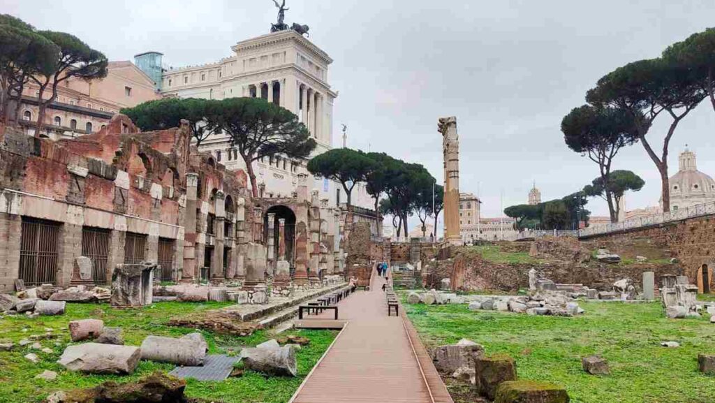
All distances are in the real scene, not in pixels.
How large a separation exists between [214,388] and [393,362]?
246 cm

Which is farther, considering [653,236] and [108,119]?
[108,119]

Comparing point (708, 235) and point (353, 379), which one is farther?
point (708, 235)

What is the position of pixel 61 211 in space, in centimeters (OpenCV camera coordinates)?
(-948, 31, 1828)

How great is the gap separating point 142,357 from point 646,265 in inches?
1128

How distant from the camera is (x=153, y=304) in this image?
14664 millimetres

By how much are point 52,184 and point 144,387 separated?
14.9 m

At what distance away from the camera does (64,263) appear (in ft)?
60.2

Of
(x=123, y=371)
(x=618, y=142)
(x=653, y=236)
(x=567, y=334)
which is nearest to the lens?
(x=123, y=371)

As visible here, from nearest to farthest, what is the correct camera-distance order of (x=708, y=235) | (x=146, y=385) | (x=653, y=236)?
(x=146, y=385), (x=708, y=235), (x=653, y=236)

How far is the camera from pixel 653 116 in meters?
42.3

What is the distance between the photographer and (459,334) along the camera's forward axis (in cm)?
1189

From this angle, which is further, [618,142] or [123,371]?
[618,142]

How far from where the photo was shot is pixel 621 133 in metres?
47.3

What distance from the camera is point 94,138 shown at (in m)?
31.9

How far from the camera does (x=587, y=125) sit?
47.4 meters

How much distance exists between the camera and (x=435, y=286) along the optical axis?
107 ft

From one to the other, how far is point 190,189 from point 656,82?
105ft

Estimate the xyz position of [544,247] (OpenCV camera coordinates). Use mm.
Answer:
(11300, 2778, 34375)

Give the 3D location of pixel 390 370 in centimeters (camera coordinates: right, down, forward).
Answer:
(41, 211, 711)

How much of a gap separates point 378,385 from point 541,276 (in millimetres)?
24339

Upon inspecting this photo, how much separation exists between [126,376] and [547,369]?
5521 millimetres

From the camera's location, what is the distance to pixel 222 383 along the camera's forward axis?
21.5 feet
